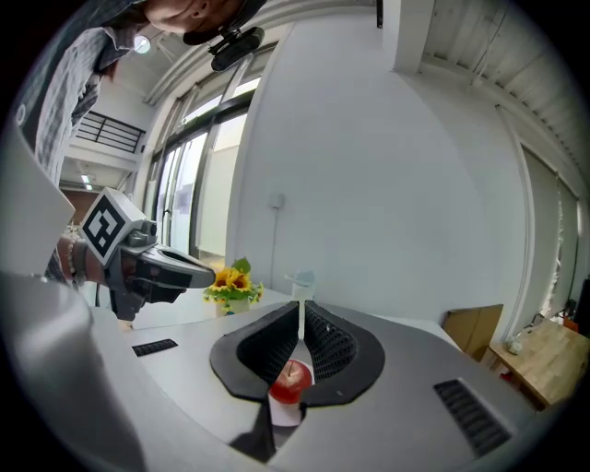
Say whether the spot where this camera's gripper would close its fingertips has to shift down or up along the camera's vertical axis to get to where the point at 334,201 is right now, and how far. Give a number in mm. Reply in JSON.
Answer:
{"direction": "up", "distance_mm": 230}

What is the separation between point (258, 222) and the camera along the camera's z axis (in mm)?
855

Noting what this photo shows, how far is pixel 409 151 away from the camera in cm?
57.9

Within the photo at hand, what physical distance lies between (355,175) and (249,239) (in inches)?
29.03

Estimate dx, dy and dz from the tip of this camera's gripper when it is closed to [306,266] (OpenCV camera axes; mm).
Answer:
(42, 124, 652)

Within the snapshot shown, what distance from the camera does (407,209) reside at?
598mm

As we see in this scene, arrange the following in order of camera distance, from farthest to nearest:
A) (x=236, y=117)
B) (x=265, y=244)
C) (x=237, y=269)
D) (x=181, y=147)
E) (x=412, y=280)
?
(x=181, y=147) → (x=236, y=117) → (x=265, y=244) → (x=412, y=280) → (x=237, y=269)

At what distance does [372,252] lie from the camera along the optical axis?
2.144 ft

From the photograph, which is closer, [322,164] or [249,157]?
[322,164]

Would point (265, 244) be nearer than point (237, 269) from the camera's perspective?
No

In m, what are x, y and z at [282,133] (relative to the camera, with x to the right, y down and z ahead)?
(-0.118, -0.680, 0.808)

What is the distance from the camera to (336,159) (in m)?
0.708

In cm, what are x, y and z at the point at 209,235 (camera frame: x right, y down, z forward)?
(-106.9, 0.8, 148.0)

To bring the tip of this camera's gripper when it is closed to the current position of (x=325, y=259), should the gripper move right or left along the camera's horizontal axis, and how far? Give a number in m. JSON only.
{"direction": "right", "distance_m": 0.143}

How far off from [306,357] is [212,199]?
68.98 inches

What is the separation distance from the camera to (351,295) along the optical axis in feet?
2.227

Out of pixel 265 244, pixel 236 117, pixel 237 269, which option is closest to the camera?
pixel 237 269

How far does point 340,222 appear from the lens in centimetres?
70.5

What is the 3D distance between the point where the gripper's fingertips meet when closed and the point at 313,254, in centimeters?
64.8

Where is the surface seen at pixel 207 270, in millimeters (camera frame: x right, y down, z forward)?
(-134, 52, 177)

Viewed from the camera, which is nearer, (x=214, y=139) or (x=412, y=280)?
(x=412, y=280)

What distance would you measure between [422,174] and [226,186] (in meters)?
1.700

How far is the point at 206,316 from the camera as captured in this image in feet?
1.288

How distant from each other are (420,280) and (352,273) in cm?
37.4

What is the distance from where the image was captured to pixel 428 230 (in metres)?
0.564

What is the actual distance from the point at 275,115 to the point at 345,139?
0.565 m

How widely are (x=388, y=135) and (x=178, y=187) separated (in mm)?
2715
